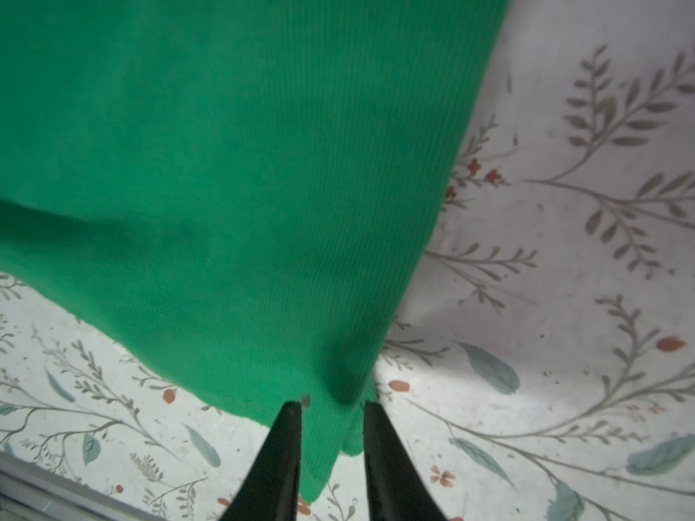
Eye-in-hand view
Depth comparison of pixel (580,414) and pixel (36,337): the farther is pixel (36,337).
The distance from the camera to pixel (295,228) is 105 millimeters.
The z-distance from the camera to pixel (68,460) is 201 millimeters.
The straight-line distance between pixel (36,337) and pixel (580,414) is 280 millimeters.
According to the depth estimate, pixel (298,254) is 109 millimeters from the camera.
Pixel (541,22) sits 80 millimeters from the camera.
